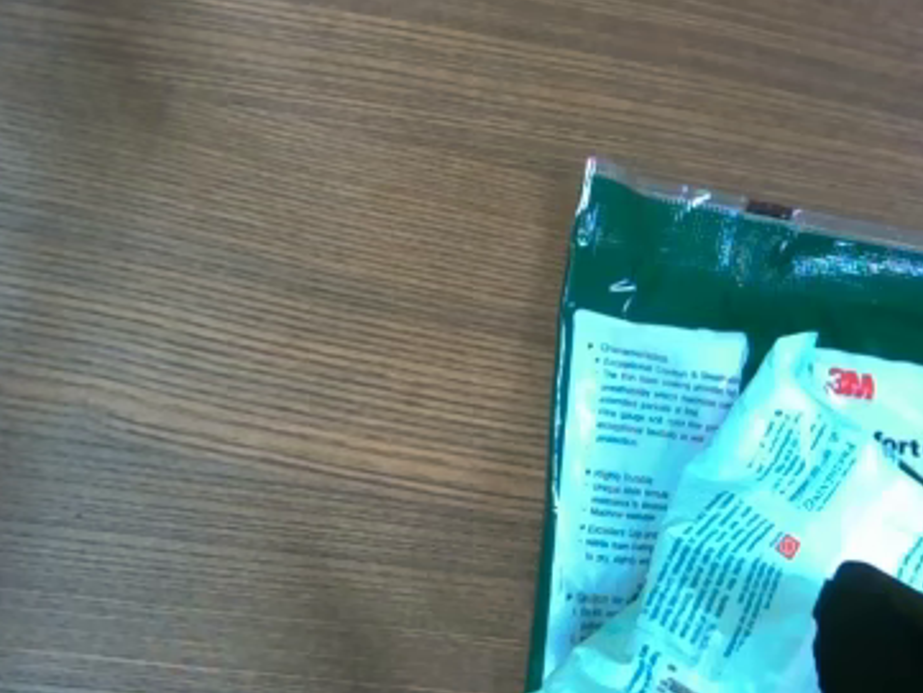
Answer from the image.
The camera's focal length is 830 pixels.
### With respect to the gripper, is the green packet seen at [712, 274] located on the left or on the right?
right

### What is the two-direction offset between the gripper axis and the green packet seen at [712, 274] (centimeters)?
right by 9.6, down by 2.6

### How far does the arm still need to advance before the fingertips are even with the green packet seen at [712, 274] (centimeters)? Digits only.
16.0

